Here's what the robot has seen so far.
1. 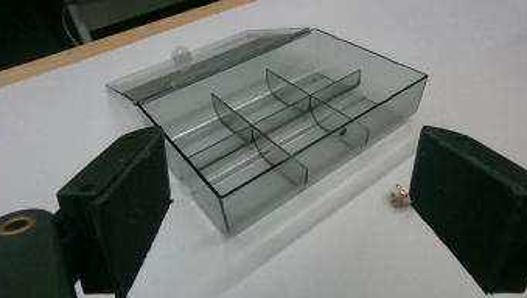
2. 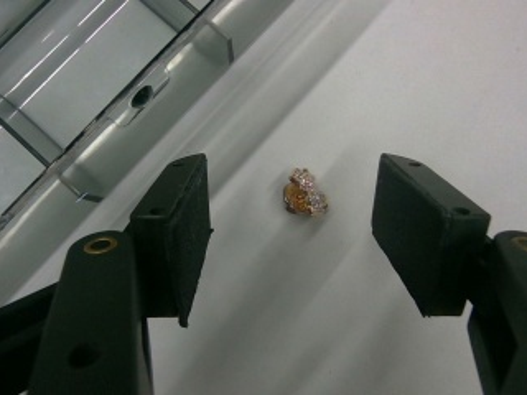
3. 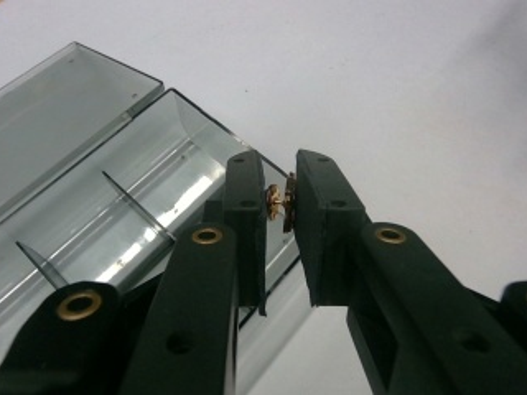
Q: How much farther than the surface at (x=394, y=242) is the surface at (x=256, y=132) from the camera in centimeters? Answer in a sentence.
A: The distance from the camera to the surface at (x=256, y=132) exceeds that to the surface at (x=394, y=242) by 17.9 cm.
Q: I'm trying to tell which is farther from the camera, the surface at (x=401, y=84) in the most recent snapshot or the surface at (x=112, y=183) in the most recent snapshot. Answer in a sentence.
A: From the camera's viewpoint, the farther of the surface at (x=401, y=84) in the most recent snapshot and the surface at (x=112, y=183) in the most recent snapshot is the surface at (x=401, y=84) in the most recent snapshot.
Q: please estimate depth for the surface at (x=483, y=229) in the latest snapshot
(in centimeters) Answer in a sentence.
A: The picture puts the surface at (x=483, y=229) in the latest snapshot at a depth of 23.0 cm.
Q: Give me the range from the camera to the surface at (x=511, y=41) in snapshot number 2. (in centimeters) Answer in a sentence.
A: The depth at the surface at (x=511, y=41) in snapshot number 2 is 12.8 cm.
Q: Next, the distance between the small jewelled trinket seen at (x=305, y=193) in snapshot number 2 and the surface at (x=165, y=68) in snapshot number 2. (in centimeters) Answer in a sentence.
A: In the real scene, the small jewelled trinket seen at (x=305, y=193) in snapshot number 2 and the surface at (x=165, y=68) in snapshot number 2 are separated by 5.8 cm, point to point.
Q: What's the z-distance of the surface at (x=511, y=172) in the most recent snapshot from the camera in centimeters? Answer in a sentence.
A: The z-distance from the camera to the surface at (x=511, y=172) in the most recent snapshot is 24.9 cm.
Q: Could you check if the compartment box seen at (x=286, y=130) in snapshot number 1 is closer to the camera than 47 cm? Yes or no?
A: Yes
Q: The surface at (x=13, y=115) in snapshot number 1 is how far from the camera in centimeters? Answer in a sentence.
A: The depth at the surface at (x=13, y=115) in snapshot number 1 is 33.9 cm.
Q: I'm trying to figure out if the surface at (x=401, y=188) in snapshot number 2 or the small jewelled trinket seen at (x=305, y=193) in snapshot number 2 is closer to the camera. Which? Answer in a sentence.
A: Between the surface at (x=401, y=188) in snapshot number 2 and the small jewelled trinket seen at (x=305, y=193) in snapshot number 2, the one more in the foreground is the surface at (x=401, y=188) in snapshot number 2.
